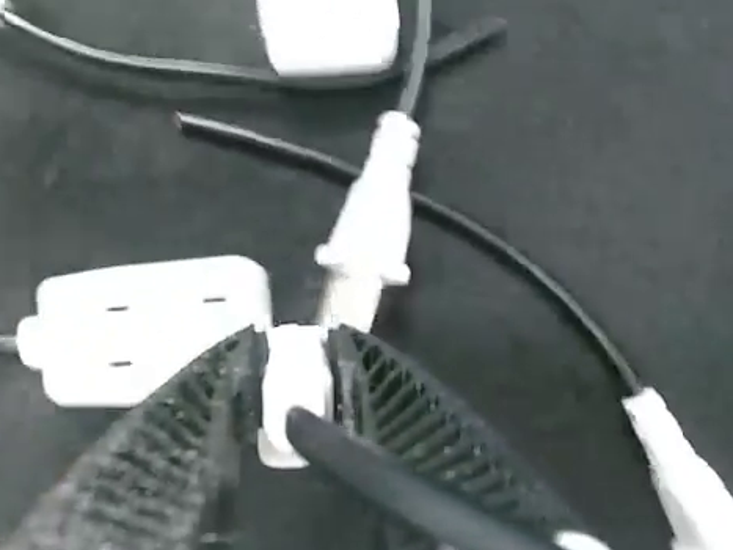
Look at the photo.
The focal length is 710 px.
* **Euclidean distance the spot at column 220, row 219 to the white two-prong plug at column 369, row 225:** 4.0 cm
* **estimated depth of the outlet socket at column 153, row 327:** 15.2 cm
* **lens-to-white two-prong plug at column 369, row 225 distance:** 15.8 cm
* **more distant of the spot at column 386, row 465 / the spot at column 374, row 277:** the spot at column 374, row 277
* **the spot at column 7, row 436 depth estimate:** 16.9 cm
